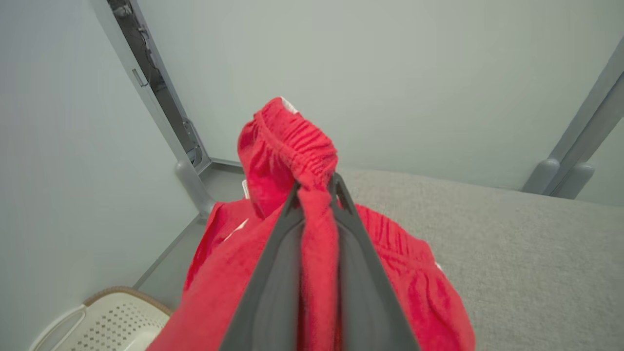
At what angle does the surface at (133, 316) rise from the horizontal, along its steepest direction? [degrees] 76°
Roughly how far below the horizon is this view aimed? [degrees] 38°
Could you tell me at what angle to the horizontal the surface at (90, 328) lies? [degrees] 86°
